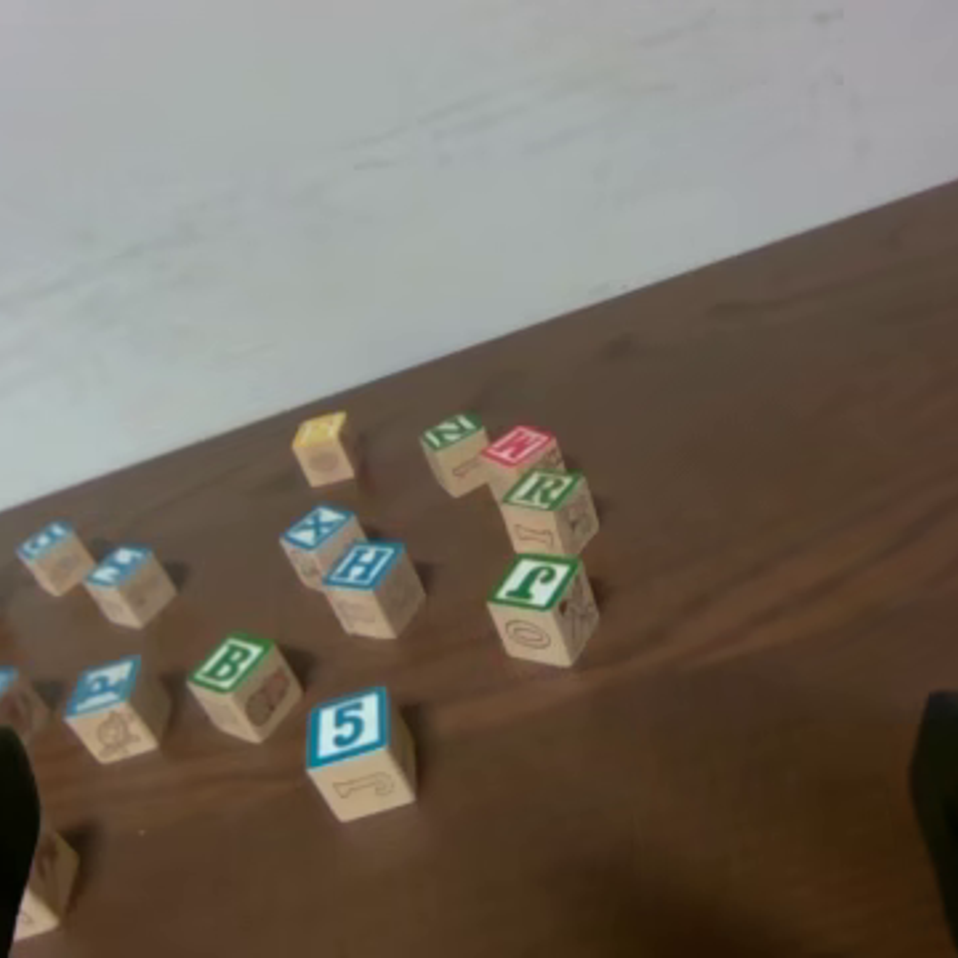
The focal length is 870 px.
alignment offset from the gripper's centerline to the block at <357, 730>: 3 cm left, then 13 cm down
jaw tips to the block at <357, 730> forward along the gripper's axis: 16 cm
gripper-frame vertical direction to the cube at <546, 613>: down
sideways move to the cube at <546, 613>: 3 cm right
